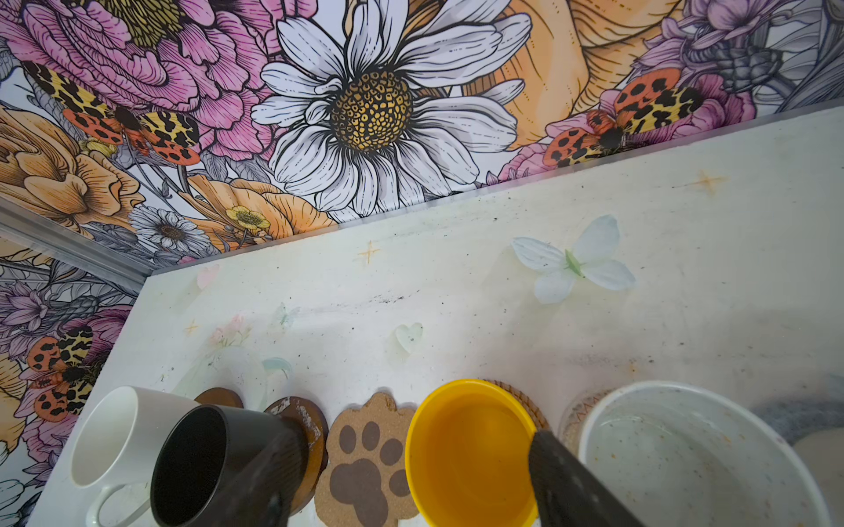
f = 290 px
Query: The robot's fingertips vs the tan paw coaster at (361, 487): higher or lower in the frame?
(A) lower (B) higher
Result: (B)
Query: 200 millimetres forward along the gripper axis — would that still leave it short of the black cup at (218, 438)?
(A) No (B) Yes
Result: (A)
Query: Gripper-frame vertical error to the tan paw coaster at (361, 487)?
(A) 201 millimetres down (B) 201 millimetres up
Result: (A)
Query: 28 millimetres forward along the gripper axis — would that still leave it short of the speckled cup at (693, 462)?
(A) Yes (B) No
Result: (A)
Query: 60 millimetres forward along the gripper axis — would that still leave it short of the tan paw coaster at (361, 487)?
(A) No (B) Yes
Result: (B)
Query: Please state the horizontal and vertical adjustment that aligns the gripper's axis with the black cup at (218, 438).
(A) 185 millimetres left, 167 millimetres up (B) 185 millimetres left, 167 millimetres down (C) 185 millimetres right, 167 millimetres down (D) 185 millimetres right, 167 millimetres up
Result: (B)
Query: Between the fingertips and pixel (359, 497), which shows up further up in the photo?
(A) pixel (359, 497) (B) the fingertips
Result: (B)
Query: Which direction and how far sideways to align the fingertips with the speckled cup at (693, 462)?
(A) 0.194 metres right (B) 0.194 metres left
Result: (A)
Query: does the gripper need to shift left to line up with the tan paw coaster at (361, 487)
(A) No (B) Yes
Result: (B)
